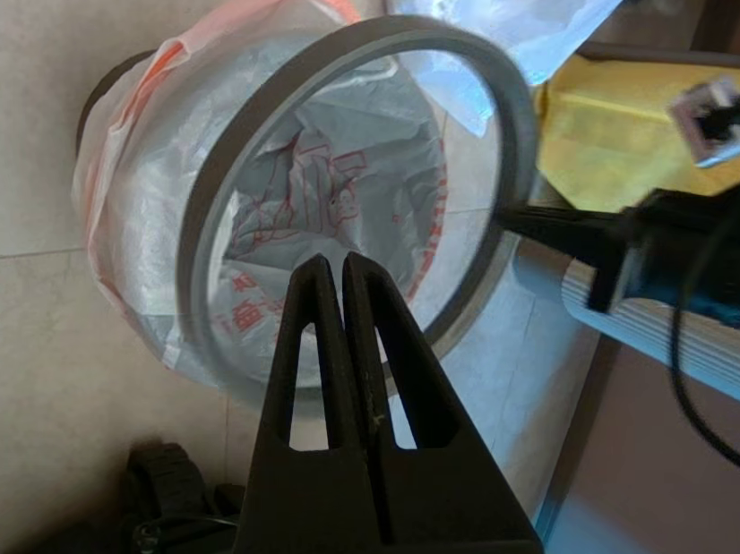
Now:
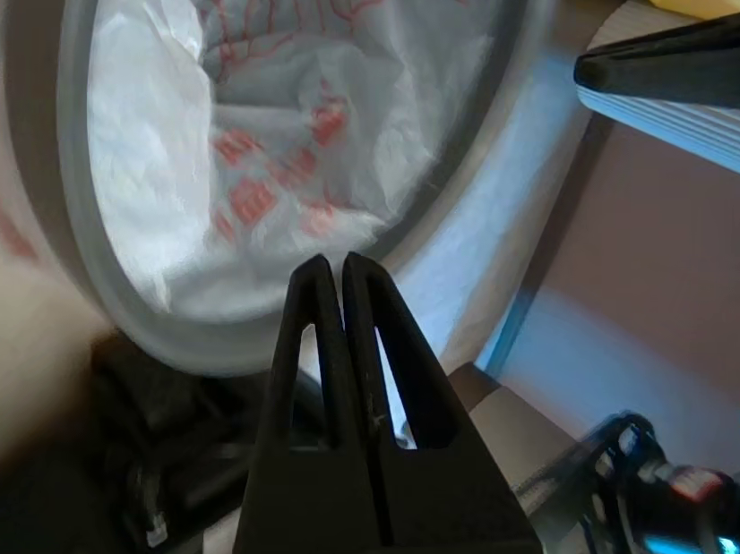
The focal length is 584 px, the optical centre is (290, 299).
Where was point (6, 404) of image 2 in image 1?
[54, 483]
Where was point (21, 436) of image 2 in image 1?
[57, 517]
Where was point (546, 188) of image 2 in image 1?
[562, 396]
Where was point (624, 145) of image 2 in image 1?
[631, 364]
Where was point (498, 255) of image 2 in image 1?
[516, 454]
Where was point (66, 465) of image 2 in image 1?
[88, 540]
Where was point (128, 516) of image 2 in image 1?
out of view
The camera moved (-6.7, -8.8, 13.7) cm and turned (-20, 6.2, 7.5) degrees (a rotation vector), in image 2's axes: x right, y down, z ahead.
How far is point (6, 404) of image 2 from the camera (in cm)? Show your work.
Match in image 1: (54, 483)
Lens distortion: small
Without the rotation = (54, 483) rotated by (20, -6.2, -7.5) degrees = (5, 310)
Shift in y = 310 − 404 = -94 px
Pixels from centre = 310 − 299 = 11 px
Depth = (focal length × move down − pixels from centre × move ahead) / shift = (584 × (-8.8) − 11 × 13.7) / (-94) = (-5139.2 − 150.7) / (-94) = -5289.9 / (-94) = 56.3 cm
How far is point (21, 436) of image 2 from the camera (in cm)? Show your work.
Match in image 1: (57, 517)
Lens distortion: small
Without the rotation = (57, 517) rotated by (20, -6.2, -7.5) degrees = (18, 340)
Shift in y = 340 − 436 = -96 px
Pixels from centre = 340 − 299 = 41 px
Depth = (focal length × move down − pixels from centre × move ahead) / shift = (584 × (-8.8) − 41 × 13.7) / (-96) = (-5139.2 − 561.7) / (-96) = -5700.9 / (-96) = 59.4 cm
